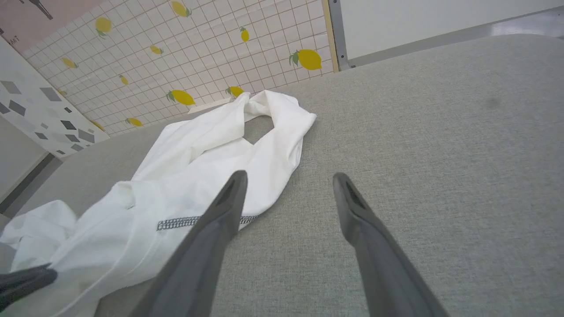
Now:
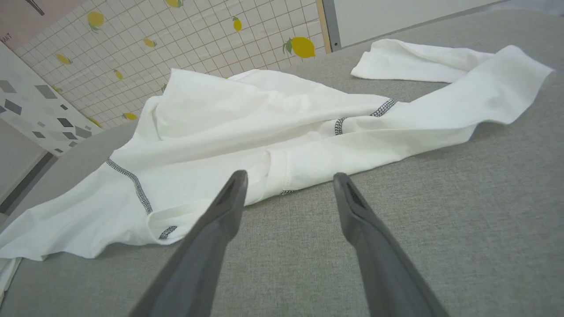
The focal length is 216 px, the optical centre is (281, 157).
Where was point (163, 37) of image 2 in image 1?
[170, 45]
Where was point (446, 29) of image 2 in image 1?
[461, 54]
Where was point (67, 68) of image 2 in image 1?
[73, 72]
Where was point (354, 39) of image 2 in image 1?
[360, 53]
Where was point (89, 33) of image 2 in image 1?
[96, 39]
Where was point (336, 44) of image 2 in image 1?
[343, 56]
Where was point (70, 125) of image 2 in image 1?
[73, 127]
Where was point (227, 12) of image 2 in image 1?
[235, 23]
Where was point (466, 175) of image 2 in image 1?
[487, 219]
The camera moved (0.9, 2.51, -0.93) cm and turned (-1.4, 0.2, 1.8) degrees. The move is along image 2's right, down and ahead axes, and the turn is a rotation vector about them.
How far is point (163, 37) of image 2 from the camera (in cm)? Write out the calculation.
Match in image 1: (170, 45)
Lens distortion: small
Without the rotation = (170, 45) rotated by (1.4, -0.2, -1.8) degrees = (164, 42)
Parallax in y = 42 - 37 = 5 px, too small to triangulate
Depth by eye ~ 82.4 cm
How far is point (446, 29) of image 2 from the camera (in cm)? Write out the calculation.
Match in image 1: (461, 54)
Lens distortion: too large to triangulate
Depth by eye ~ 31.1 cm
